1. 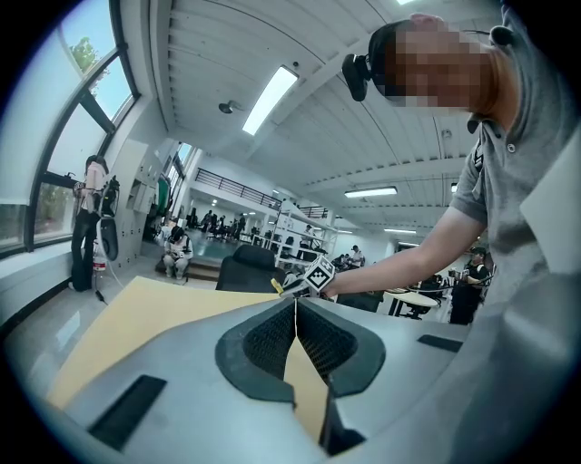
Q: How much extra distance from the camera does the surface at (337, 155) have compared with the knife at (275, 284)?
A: 1.88 meters
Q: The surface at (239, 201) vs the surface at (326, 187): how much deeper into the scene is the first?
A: 2.08 meters
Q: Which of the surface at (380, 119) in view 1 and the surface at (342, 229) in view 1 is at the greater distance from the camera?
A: the surface at (342, 229) in view 1
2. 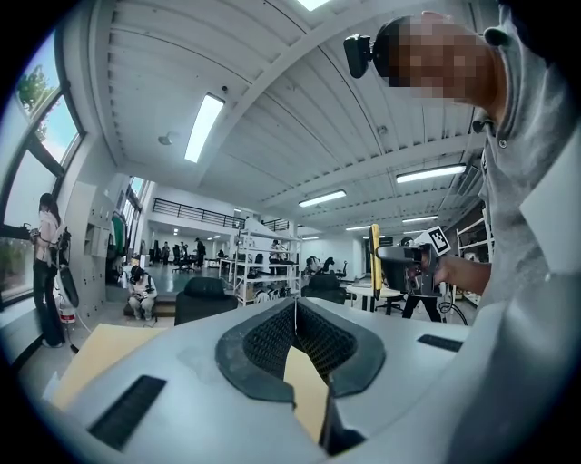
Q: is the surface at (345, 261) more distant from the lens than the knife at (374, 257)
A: yes
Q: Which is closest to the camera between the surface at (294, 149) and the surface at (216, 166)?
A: the surface at (294, 149)
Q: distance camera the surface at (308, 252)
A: 5.19 meters
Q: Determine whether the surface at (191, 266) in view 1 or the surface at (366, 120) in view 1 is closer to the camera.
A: the surface at (366, 120) in view 1
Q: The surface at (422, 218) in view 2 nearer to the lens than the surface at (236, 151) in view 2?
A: no
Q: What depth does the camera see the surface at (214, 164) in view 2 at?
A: 2.28 meters
